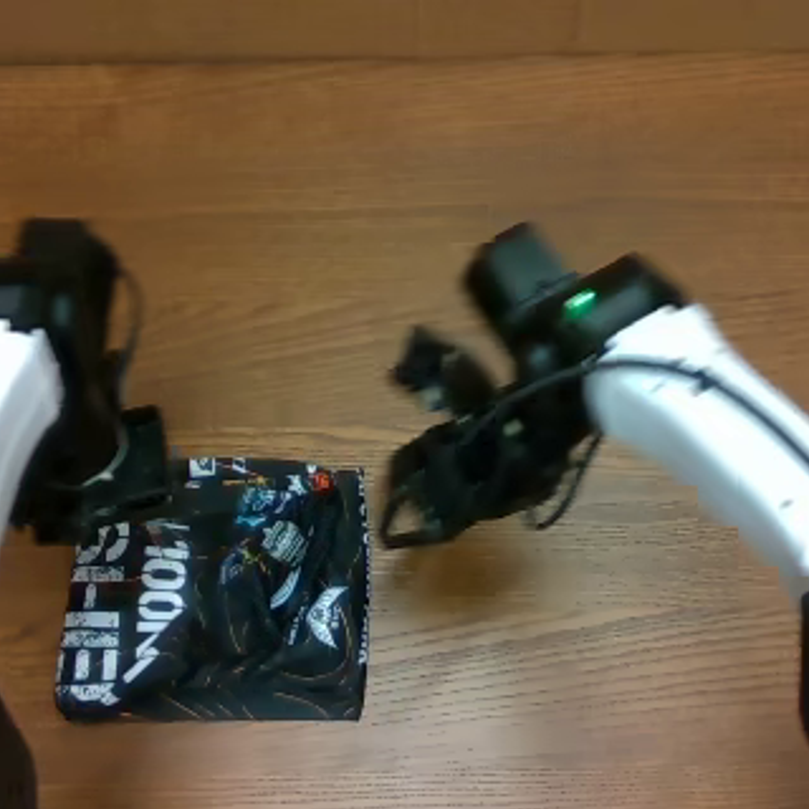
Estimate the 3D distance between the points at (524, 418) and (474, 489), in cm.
5.6
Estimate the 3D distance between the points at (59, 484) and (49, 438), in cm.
5.3
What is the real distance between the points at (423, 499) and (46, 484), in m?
0.231
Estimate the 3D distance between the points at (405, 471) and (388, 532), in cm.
6.5
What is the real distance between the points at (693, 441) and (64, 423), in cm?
34.1
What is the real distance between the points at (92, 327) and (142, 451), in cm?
13.1
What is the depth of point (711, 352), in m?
0.570
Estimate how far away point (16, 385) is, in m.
0.534
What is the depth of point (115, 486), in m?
0.716
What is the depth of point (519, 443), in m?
0.713
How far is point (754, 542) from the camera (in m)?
0.534
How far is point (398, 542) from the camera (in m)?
0.779
